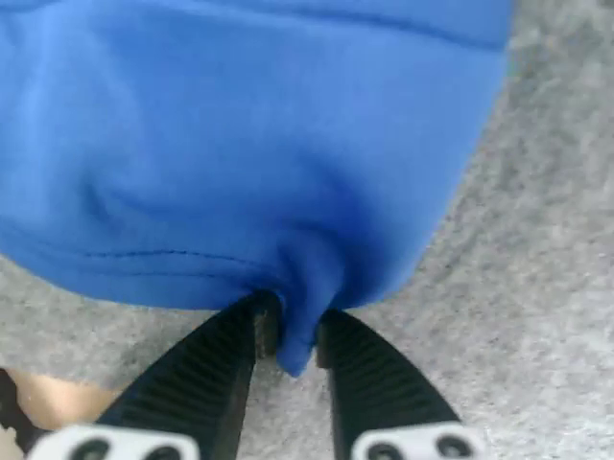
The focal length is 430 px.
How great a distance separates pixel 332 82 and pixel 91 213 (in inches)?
2.57

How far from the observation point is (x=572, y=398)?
13.7 centimetres

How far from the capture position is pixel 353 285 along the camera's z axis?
0.114 m

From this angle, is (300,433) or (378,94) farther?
(300,433)

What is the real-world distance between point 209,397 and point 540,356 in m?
0.098

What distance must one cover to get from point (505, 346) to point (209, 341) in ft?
0.279

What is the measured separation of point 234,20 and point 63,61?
3.7cm

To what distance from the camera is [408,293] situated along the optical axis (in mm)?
120

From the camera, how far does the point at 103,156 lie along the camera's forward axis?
9.9 centimetres

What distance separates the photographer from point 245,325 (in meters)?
0.109

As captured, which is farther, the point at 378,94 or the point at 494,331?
the point at 494,331

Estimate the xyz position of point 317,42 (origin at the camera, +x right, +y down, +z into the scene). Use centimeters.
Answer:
(0.0, -3.8, 8.8)

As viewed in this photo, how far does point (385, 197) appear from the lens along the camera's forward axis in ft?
0.332

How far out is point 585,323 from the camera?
4.86 inches

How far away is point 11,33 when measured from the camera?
8.9 cm

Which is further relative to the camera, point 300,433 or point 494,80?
point 300,433

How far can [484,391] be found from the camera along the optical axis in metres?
0.136

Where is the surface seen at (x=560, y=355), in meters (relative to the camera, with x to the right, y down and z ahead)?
(0.072, 0.037, 0.129)

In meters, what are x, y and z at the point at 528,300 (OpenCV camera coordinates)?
(0.059, 0.019, 0.120)

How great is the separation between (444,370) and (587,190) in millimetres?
65

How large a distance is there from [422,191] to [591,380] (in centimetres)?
8.8
